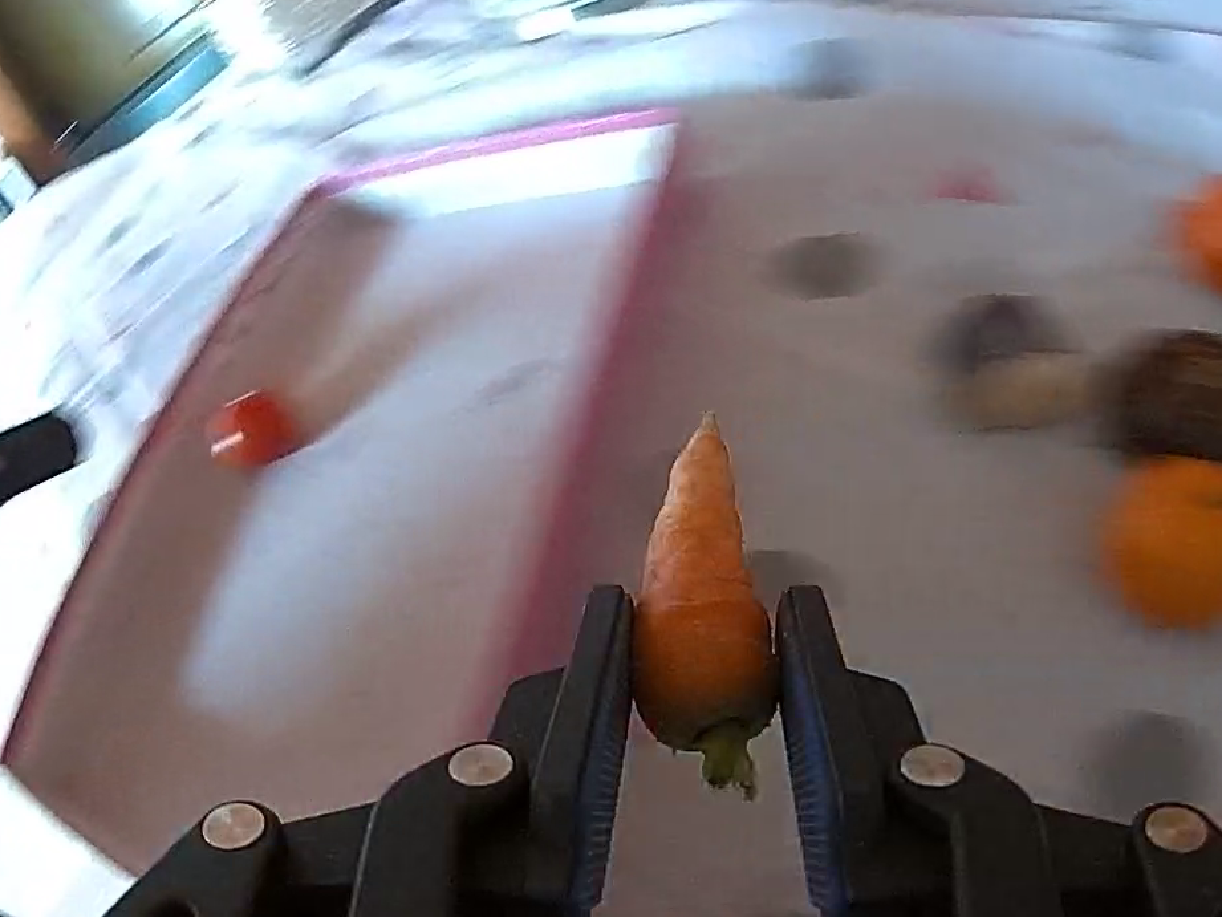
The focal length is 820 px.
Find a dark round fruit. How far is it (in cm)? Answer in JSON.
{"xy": [1188, 396], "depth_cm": 18.0}
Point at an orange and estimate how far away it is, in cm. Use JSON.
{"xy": [1188, 546], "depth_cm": 15.0}
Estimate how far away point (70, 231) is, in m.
0.55
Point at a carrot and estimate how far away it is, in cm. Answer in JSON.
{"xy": [702, 636], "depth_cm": 10.7}
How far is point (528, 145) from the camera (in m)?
0.32
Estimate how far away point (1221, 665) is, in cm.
15.6
